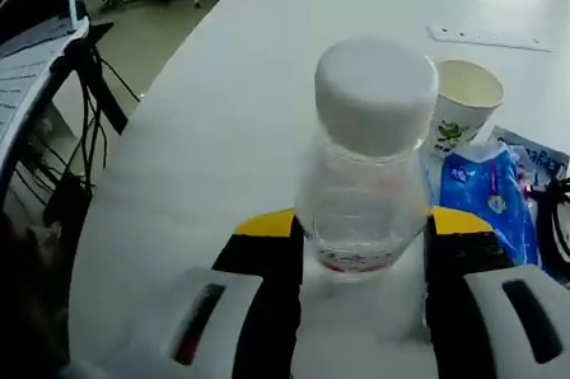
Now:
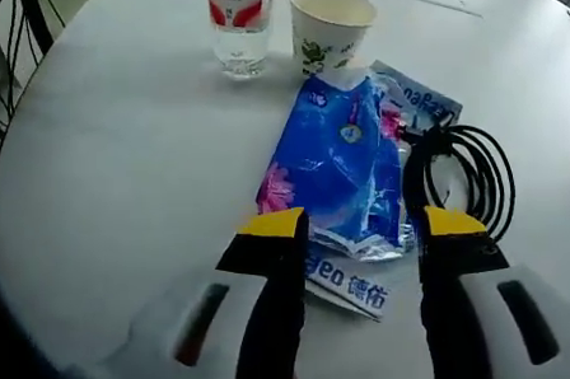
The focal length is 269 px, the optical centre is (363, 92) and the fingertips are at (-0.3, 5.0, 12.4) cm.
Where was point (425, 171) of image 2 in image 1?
[555, 225]
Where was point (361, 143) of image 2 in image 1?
[508, 211]
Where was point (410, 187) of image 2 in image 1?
[541, 239]
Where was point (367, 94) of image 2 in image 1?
[506, 166]
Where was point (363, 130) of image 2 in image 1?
[506, 199]
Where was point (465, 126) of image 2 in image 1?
out of view
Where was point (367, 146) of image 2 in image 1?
[513, 213]
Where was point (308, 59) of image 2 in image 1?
[444, 136]
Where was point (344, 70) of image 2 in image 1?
[476, 143]
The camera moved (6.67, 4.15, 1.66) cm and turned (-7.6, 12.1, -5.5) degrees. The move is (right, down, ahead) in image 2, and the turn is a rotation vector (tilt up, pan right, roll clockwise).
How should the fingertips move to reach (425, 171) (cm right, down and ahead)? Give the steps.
In image 1: (555, 225)
Lens distortion: too large to triangulate
Estimated depth ≈ 19.6 cm
Right of the camera ≈ 4.8 cm
Down from the camera ≈ 6.0 cm
Offset = (right, down, depth) - fingertips = (4.8, 6.0, 19.6) - (-0.3, 5.0, 12.4) = (5.1, 1.0, 7.2) cm
Would the fingertips close on that exact spot? no
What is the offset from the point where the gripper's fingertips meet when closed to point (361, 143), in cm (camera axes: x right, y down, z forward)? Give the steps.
In image 1: (508, 211)
Lens distortion: too large to triangulate
Estimated depth ≈ 18.7 cm
Right of the camera = (x - centre x) × depth / focal length = (361 - 363) × 18.7 / 269 = -0.1 cm
Down from the camera = (y - centre y) × depth / focal length = (143 - 92) × 18.7 / 269 = 3.5 cm
Offset = (right, down, depth) - fingertips = (-0.1, 3.5, 18.7) - (-0.3, 5.0, 12.4) = (0.2, -1.5, 6.3) cm
Would the fingertips close on that exact spot? no
